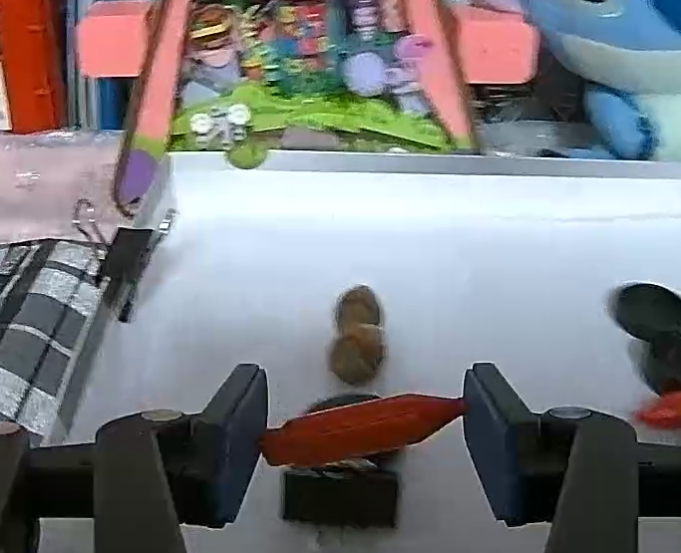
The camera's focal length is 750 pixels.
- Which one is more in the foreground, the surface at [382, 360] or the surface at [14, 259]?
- Pretty sure it's the surface at [382, 360].
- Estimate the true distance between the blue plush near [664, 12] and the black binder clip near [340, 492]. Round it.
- It's about 25 centimeters.
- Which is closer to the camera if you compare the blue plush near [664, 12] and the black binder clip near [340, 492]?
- It's the black binder clip.
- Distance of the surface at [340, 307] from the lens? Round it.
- The surface at [340, 307] sits about 27 centimeters away.
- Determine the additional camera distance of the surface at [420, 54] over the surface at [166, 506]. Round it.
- It's 24 centimeters deeper.
